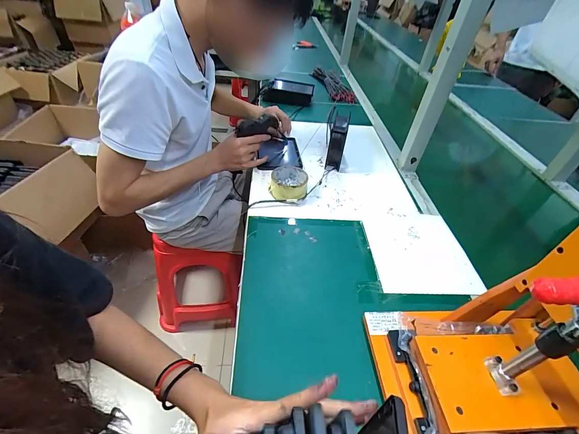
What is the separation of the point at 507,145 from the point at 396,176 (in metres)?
0.54

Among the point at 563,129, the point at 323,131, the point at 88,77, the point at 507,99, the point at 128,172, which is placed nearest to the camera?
the point at 128,172

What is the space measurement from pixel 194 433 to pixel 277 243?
2.607ft

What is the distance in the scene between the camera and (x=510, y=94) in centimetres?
132.6

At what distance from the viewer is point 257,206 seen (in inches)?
24.60

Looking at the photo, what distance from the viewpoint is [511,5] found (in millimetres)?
921

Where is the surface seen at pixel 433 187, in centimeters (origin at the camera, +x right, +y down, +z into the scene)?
(54.1, -11.0, 107.1)

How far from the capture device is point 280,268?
51.1 centimetres

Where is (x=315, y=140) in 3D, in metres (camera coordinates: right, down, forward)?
(0.081, -0.238, 0.884)

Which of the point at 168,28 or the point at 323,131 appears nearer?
the point at 168,28

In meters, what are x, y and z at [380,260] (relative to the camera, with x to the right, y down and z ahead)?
(0.175, 0.084, 0.547)

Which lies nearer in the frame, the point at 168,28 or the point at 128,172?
the point at 168,28

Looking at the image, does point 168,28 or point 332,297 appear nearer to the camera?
point 332,297

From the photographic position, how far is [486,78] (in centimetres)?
159.3

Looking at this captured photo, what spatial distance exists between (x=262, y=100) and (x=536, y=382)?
1.10 m

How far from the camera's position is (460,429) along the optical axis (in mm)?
299

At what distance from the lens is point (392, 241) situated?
58.7cm

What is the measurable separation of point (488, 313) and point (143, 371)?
17.94 inches

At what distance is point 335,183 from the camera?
0.71 metres

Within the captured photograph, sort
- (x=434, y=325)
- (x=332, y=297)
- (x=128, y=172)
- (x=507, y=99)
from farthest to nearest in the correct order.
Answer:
(x=507, y=99)
(x=128, y=172)
(x=332, y=297)
(x=434, y=325)

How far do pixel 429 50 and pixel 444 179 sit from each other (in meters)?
0.70

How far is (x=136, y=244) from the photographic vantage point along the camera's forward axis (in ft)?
4.51

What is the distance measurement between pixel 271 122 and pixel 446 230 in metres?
0.48
